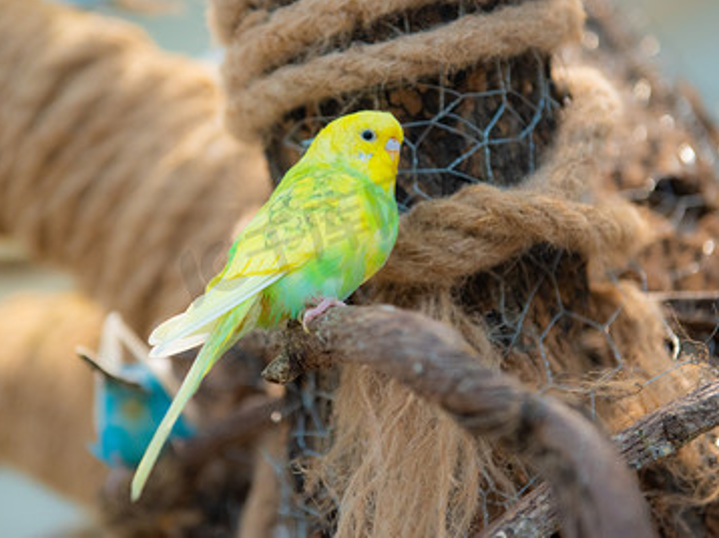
distance from camera to the green and yellow budgerigar seen at (292,251): 17.9 inches
distance from camera to pixel (545,261): 20.1 inches
depth reading for pixel (599,356): 20.9 inches
pixel (553,334) depth: 20.2 inches
